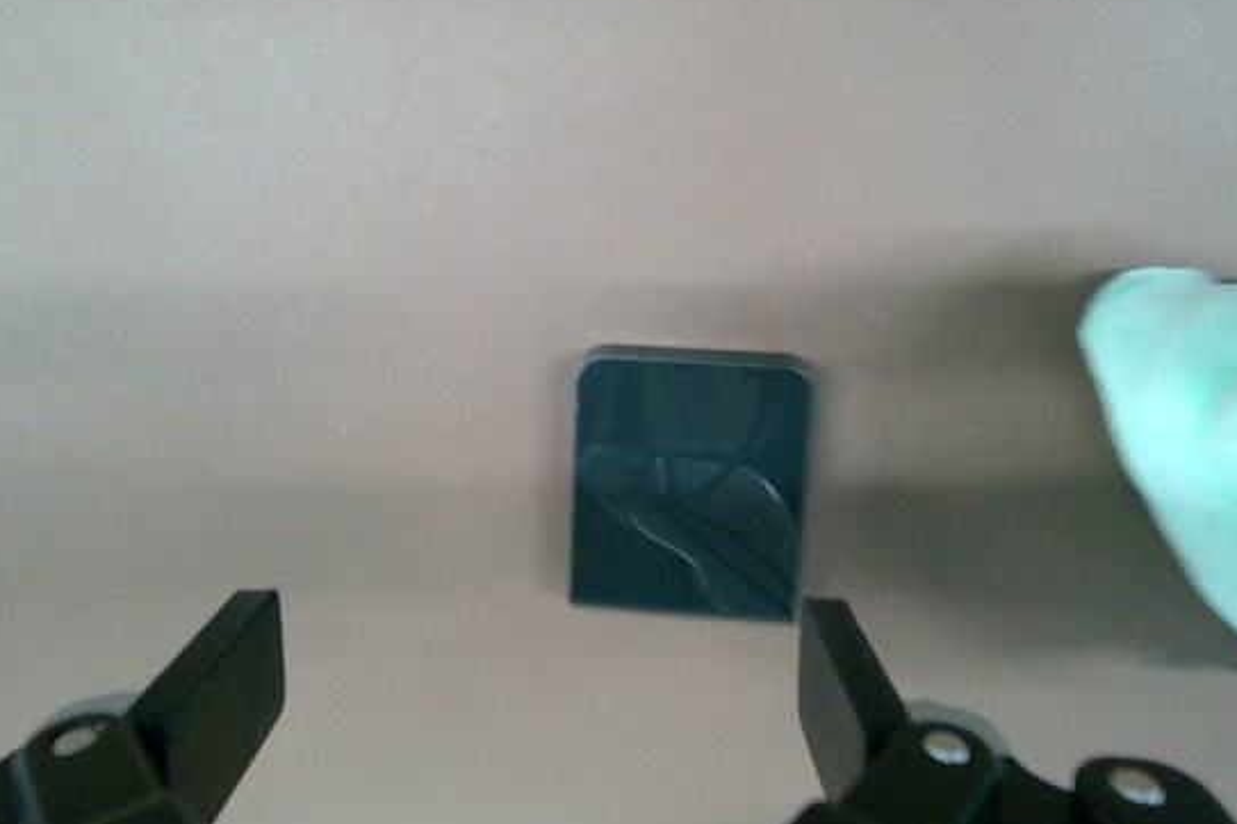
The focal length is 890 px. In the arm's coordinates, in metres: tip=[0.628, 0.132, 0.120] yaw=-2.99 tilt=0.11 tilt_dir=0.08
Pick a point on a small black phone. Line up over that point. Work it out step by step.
Small black phone: pixel (689, 479)
Going straight down, the gripper lands at: (610, 448)
Error right in the picture ≈ 0.024 m
Error up in the picture ≈ -0.010 m
Picture right, in the arm's axes = (cos(yaw), sin(yaw)) = (cos(-2.99), sin(-2.99)) = (-0.989, -0.151)
Picture up, in the arm's axes = (-sin(yaw), cos(yaw)) = (0.151, -0.989)
Move = error right · picture right + error up · picture up = 0.024 · (-0.989, -0.151) + (-0.010) · (0.151, -0.989) = (-0.025, 0.006) m
New position = tip + move = (0.628, 0.132) + (-0.025, 0.006) = (0.603, 0.138) m
Length of the move = √((-0.025)² + 0.006²) = 0.026 m
Lined up before the move (within 0.02 m)? 0.026 ≥ 0.02, so no
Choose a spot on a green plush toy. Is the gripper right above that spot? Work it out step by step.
Green plush toy: pixel (1217, 451)
Going straight down, the gripper lands at: (610, 448)
Error right in the picture ≈ 0.138 m
Error up in the picture ≈ 0.021 m
Picture right, in the arm's axes = (cos(yaw), sin(yaw)) = (cos(-2.99), sin(-2.99)) = (-0.989, -0.151)
Picture up, in the arm's axes = (-sin(yaw), cos(yaw)) = (0.151, -0.989)
Move = error right · picture right + error up · picture up = 0.138 · (-0.989, -0.151) + 0.021 · (0.151, -0.989) = (-0.133, -0.042) m
New position = tip + move = (0.628, 0.132) + (-0.133, -0.042) = (0.495, 0.090) m
Length of the move = √((-0.133)² + (-0.042)²) = 0.139 m
Lined up (within 0.02 m)? 0.139 ≥ 0.02, so no
